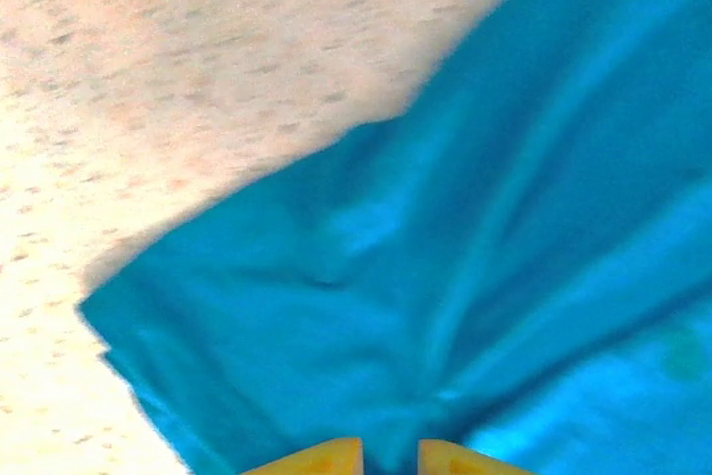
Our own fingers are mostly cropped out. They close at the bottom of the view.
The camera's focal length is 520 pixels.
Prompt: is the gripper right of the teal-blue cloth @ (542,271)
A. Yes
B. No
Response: B

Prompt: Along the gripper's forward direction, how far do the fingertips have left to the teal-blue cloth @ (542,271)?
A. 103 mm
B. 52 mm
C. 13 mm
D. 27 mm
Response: A

